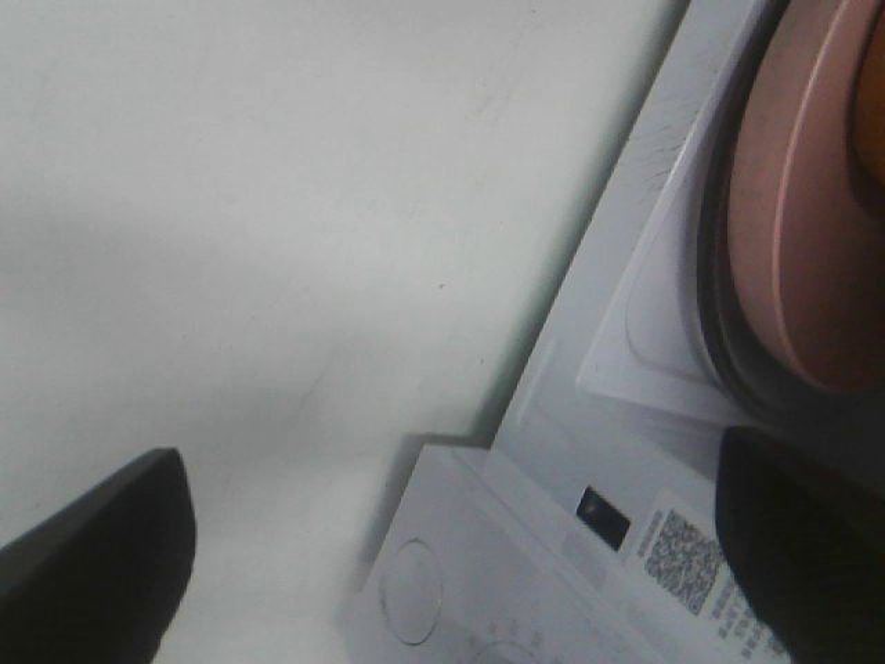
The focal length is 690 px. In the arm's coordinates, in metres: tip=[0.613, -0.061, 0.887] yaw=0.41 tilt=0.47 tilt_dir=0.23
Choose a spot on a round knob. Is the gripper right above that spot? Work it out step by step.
Round knob: at (411, 594)
Going straight down, the gripper lands at: (253, 244)
Gap right in the image ≈ 0.031 m
Gap up in the image ≈ -0.118 m
Image right, in the arm's axes = (cos(yaw), sin(yaw)) = (cos(0.41), sin(0.41)) = (0.917, 0.399)
Image up, in the arm's axes = (-sin(yaw), cos(yaw)) = (-0.399, 0.917)
Move = gap right * image right + gap up * image up = 0.031 * (0.917, 0.399) + (-0.118) * (-0.399, 0.917) = (0.076, -0.096) m
Target = tip + move = (0.613, -0.061) + (0.076, -0.096) = (0.689, -0.157) m
Distance to move = sqrt(0.076^2 + (-0.096)^2) = 0.122 m
Lined up (within 0.02 m)? 0.122 >= 0.02, so no
